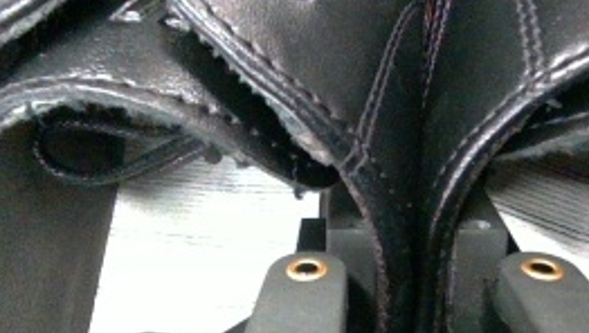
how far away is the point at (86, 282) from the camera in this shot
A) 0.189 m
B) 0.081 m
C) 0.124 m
A
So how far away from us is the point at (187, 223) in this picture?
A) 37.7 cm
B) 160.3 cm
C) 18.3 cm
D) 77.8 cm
C
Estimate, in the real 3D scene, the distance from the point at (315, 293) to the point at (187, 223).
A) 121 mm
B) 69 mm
A
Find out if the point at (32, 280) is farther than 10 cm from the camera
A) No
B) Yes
B
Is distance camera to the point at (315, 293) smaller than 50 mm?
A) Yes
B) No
B
